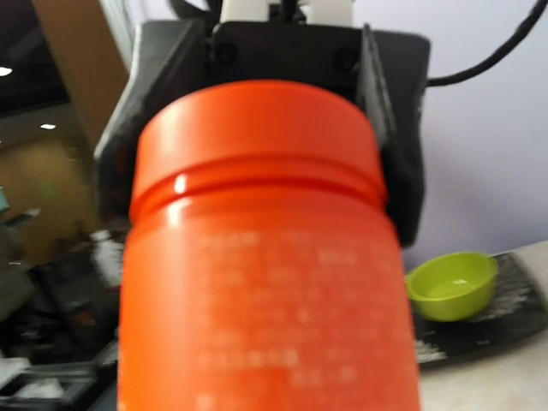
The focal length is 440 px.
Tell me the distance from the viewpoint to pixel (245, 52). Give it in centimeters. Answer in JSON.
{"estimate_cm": 14.0}
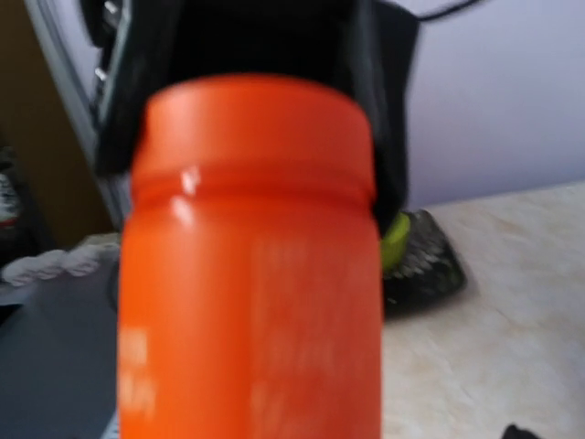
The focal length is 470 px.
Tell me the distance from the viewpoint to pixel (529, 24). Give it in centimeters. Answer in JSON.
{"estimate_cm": 57.8}
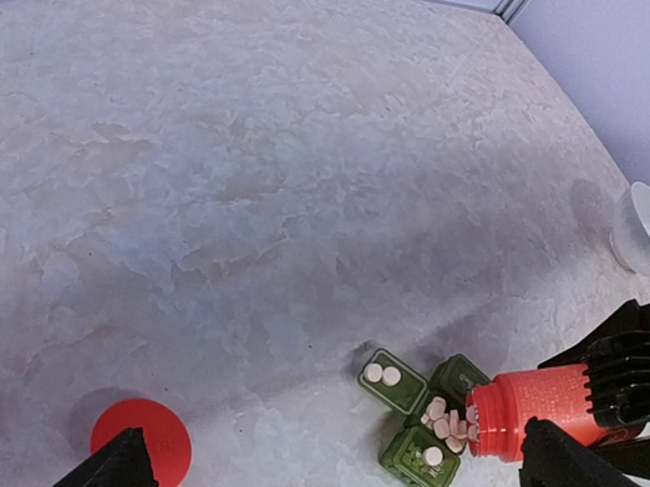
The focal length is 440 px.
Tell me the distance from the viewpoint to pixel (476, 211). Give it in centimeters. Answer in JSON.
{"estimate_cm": 38.1}
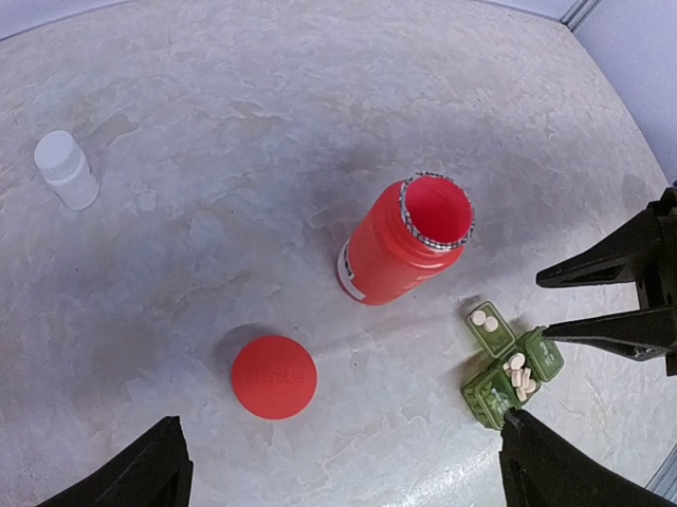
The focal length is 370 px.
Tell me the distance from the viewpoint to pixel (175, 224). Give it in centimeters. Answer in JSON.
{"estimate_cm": 24.4}
